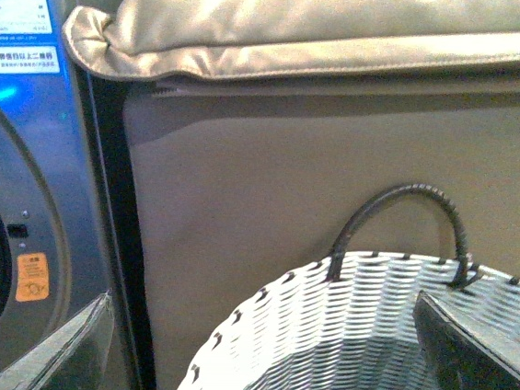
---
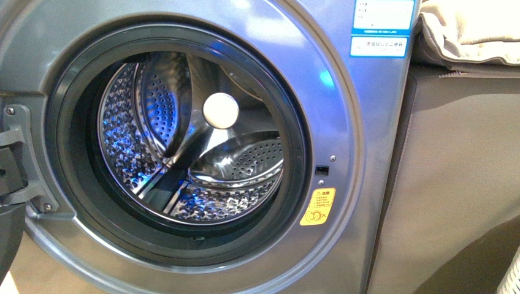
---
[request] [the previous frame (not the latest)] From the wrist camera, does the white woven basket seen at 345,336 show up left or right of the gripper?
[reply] right
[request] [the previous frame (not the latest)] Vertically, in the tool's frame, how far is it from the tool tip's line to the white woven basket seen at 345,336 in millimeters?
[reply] down 253 mm
